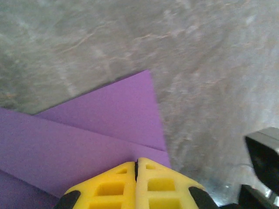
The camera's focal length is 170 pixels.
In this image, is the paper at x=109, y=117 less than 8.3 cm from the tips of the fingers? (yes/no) Yes.
